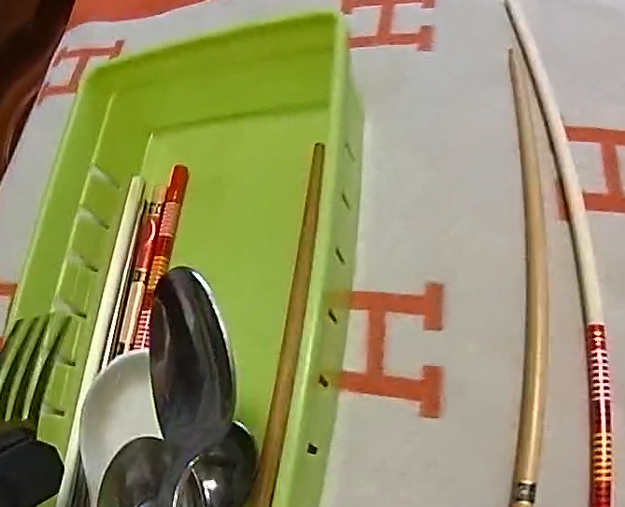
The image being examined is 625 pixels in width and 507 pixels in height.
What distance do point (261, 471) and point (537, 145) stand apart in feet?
0.50

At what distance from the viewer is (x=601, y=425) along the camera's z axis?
152 mm

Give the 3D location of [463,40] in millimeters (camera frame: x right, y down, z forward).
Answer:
(69, -93, 231)

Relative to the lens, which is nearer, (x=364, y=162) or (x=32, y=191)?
(x=364, y=162)

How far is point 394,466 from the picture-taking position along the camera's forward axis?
0.555ft

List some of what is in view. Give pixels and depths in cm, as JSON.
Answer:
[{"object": "white ceramic spoon", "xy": [120, 396], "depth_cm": 18.0}, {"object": "metal fork", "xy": [20, 373], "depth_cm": 17.9}, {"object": "bamboo chopstick", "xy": [533, 335], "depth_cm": 17.1}, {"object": "steel spoon", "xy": [192, 354], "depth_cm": 13.2}]

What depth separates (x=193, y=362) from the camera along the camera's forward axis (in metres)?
0.13

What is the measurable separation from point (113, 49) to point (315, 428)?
0.25 meters

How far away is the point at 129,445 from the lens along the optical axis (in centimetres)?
17.9

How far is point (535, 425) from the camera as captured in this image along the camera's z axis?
15.9cm

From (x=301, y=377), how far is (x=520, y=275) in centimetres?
8.8

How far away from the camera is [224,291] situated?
213mm

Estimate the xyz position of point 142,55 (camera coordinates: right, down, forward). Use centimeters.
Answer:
(-6.5, -8.5, 22.3)

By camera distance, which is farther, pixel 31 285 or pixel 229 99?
pixel 229 99

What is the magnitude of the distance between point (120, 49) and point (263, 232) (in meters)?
0.17

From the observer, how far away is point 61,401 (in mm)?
200

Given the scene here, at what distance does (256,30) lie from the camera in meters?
0.21

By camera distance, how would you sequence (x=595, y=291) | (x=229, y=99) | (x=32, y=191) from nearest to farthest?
1. (x=595, y=291)
2. (x=229, y=99)
3. (x=32, y=191)
